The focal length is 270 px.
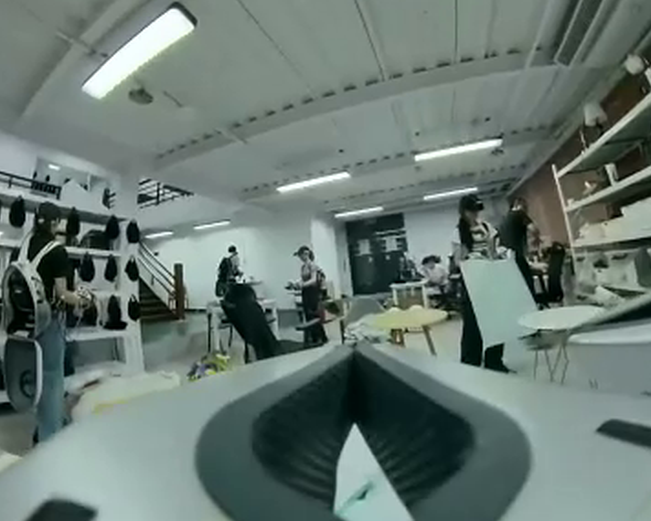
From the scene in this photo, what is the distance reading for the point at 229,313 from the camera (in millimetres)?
2120

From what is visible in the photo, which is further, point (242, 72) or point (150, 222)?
point (150, 222)

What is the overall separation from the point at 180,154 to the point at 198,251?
1.921 meters

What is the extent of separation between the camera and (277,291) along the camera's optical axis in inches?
189.93

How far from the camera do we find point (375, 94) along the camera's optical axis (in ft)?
7.830

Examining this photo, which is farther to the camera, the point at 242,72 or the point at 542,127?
the point at 542,127

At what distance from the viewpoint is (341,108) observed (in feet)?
8.318

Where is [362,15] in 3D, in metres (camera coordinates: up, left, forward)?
(1.806, -0.251, 1.545)

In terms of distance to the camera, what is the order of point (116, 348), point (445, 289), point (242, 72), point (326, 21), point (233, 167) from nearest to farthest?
point (326, 21) → point (242, 72) → point (116, 348) → point (233, 167) → point (445, 289)

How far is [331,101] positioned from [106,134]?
113.21 inches

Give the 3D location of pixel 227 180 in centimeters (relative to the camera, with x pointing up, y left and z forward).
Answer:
(137.1, 173.9, 460.0)

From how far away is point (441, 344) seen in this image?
340.5 cm

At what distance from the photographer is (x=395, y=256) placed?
15.795 feet

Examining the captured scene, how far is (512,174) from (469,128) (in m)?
1.395

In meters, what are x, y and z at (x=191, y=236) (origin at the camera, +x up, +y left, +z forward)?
(0.377, 2.445, 4.809)

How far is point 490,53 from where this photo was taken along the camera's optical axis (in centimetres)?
187.4

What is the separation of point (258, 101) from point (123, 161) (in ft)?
7.069

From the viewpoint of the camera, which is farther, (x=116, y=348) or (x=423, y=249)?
(x=423, y=249)

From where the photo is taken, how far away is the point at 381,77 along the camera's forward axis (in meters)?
2.303

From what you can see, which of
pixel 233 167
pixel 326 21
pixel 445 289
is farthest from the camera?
pixel 445 289

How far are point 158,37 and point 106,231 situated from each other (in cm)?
219.0

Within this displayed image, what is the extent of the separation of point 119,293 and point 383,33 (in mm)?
3667

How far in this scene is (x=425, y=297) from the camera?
4404 millimetres
